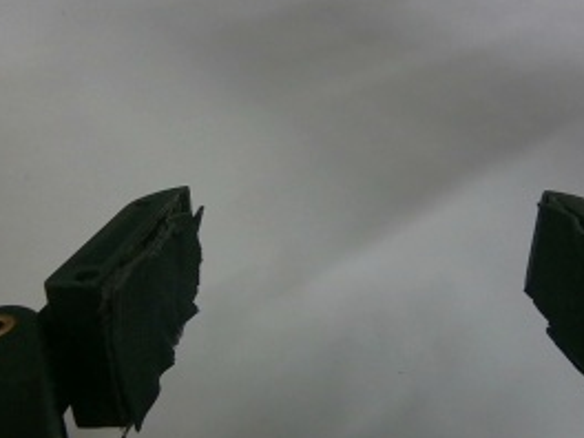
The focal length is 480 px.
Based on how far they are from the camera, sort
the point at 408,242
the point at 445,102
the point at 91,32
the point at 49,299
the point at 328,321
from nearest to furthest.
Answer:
the point at 49,299 < the point at 328,321 < the point at 408,242 < the point at 445,102 < the point at 91,32

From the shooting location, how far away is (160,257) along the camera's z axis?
8.1 centimetres

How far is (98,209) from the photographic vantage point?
0.688ft

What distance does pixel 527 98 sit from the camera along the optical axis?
0.921ft

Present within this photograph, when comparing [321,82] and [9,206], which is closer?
[9,206]

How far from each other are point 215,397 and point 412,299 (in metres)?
0.081

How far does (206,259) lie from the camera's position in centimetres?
19.5

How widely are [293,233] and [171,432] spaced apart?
8.8cm

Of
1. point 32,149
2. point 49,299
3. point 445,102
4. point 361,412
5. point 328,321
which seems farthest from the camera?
point 445,102

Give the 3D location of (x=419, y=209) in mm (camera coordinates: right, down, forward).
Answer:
(58, -5, 218)

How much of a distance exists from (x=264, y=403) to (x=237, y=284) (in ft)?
0.154

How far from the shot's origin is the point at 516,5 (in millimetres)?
363

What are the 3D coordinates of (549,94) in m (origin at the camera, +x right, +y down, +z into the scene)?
(0.159, -0.077, 0.284)

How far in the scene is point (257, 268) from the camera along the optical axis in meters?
0.193

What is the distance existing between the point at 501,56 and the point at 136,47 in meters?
0.236

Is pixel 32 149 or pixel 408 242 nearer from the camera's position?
pixel 408 242

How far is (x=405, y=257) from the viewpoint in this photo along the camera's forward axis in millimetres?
199

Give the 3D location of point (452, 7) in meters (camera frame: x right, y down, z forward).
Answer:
(0.122, -0.161, 0.354)

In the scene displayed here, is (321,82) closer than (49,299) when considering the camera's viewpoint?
No

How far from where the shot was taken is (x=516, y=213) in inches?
8.60

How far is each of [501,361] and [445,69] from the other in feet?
0.634

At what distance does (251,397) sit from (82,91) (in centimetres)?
19.1

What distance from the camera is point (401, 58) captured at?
11.87 inches
